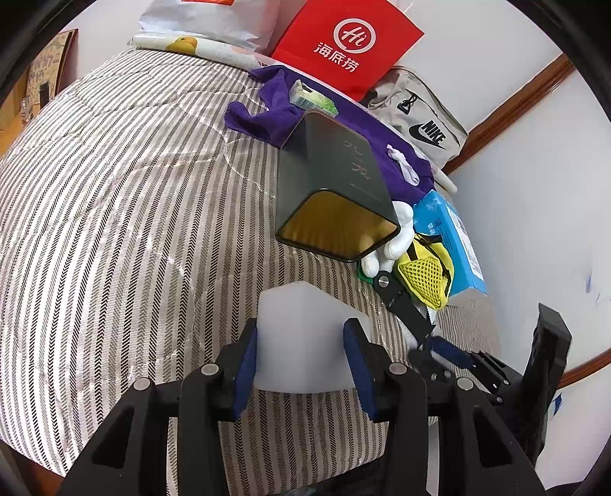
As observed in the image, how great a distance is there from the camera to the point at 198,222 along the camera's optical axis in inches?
5.73

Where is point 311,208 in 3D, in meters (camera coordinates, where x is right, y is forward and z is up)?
(0.006, 0.144, 0.035)

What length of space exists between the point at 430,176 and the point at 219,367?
1.572ft

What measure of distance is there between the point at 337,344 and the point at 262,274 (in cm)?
7.0

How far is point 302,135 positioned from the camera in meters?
0.17

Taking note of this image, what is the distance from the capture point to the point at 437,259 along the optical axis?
195 mm

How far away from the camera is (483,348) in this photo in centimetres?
33.5

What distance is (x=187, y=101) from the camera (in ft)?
0.63

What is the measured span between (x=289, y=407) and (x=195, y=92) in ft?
1.08

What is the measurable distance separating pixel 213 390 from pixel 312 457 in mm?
104

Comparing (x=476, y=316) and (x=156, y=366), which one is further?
(x=476, y=316)

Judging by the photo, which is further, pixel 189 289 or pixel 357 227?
pixel 357 227

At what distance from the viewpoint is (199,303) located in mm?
126

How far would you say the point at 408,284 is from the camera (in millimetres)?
201

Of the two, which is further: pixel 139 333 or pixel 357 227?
pixel 357 227

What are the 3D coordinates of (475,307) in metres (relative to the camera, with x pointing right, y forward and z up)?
(0.345, 0.367, -0.084)

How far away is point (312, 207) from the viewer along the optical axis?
14.3cm

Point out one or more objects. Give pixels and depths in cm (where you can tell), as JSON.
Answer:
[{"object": "striped bed cover", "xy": [114, 210], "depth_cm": 11.4}, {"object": "red paper bag", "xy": [343, 45]}, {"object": "dark open box", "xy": [332, 190], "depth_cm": 13.2}, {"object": "white foam block", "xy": [301, 327], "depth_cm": 10.8}, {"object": "white plastic bag", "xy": [214, 19]}, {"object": "grey Nike bag", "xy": [424, 114], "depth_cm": 42.7}]
